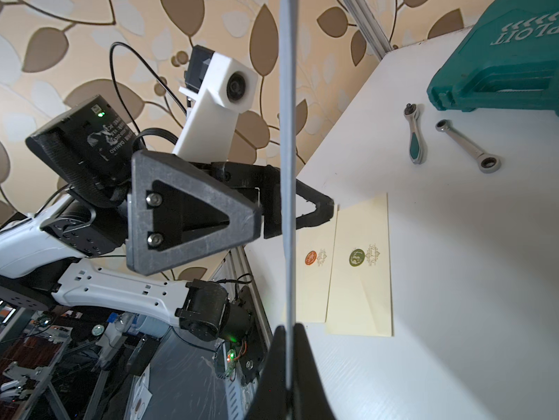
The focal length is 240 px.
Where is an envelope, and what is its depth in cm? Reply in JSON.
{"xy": [360, 289], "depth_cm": 35.6}
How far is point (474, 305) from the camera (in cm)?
24.4
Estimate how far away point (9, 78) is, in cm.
48.3
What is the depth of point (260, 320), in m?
0.488
